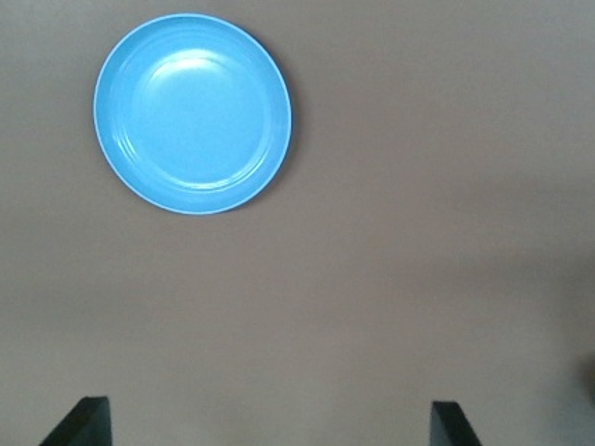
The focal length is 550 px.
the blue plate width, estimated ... 19.9 centimeters
